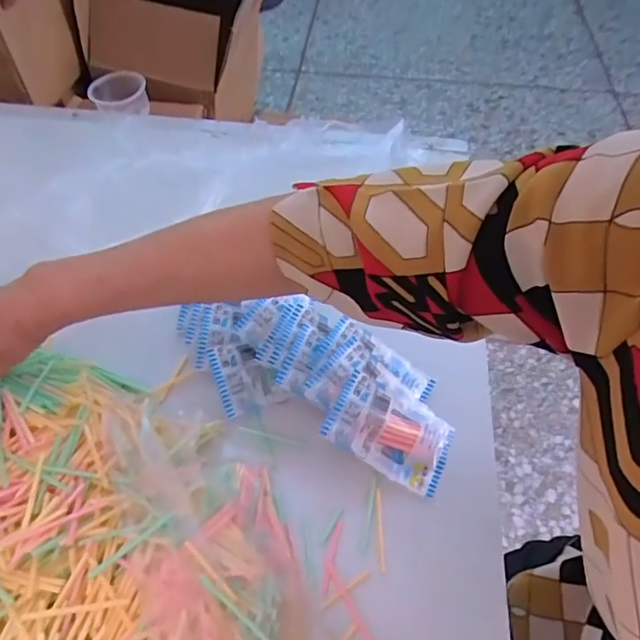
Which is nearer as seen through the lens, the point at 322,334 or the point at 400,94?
the point at 322,334

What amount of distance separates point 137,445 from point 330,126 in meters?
0.488

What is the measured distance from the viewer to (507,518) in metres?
1.089

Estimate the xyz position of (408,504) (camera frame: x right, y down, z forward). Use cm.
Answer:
(7.0, 14.6, 41.1)

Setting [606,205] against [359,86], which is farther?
[359,86]

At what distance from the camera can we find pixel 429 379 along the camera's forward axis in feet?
1.534

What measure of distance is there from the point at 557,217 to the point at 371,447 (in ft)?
0.817

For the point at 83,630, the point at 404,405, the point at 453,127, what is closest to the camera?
the point at 83,630

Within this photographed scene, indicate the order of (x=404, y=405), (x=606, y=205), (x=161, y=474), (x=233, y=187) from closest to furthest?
1. (x=606, y=205)
2. (x=161, y=474)
3. (x=404, y=405)
4. (x=233, y=187)

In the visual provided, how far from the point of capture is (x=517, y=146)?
7.370ft

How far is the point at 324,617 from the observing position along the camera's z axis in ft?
1.158

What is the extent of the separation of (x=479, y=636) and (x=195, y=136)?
25.06 inches

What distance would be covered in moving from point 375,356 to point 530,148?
2.165 m

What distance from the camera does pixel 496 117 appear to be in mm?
2561

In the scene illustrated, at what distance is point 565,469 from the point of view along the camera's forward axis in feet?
3.830

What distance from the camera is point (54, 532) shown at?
1.091 ft

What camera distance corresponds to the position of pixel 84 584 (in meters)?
0.328

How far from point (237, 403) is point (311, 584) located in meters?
0.156

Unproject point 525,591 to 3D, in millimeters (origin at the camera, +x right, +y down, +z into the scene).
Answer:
(185, 243, 466)

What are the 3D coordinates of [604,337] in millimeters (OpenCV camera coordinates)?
(123, 8, 224)

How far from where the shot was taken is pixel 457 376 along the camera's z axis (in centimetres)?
46.9

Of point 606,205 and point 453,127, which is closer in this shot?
point 606,205

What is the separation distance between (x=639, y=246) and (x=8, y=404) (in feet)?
1.405
